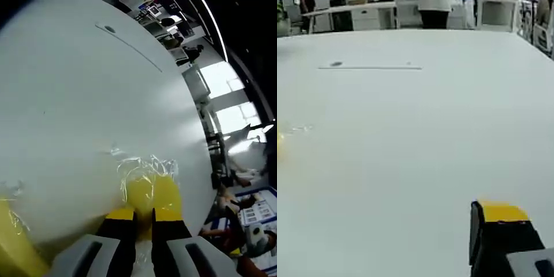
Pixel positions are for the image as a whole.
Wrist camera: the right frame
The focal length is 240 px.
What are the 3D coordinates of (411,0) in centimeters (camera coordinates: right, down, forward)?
(6.8, -185.7, 297.4)

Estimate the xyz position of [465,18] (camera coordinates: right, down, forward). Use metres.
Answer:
(0.809, -1.570, 3.049)

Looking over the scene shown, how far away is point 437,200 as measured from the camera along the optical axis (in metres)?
0.252

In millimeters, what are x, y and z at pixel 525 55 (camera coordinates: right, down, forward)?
(406, -254, 751)

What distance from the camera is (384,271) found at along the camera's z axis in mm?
180

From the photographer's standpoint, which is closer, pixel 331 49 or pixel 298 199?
pixel 298 199

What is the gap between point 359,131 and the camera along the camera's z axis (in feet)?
1.178

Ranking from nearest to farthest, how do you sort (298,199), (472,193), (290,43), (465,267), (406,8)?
(465,267) < (298,199) < (472,193) < (290,43) < (406,8)

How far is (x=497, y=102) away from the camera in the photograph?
1.467 feet

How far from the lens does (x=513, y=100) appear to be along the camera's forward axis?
45.6 cm

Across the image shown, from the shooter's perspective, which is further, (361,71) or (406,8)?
(406,8)

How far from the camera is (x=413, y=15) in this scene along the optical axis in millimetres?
3080

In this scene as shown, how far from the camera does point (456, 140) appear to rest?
34.5cm

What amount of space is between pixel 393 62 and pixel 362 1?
3412 millimetres

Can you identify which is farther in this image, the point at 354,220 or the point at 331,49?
the point at 331,49

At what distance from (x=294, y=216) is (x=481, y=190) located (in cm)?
19.9

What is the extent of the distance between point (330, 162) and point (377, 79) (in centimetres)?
30.5

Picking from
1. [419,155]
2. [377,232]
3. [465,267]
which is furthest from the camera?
[419,155]

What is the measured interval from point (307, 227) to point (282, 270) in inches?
2.07

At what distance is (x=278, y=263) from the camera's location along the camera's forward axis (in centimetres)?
16.8

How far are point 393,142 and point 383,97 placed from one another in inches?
6.15

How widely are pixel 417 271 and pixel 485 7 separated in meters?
2.475

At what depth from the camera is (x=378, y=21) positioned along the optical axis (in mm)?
3044
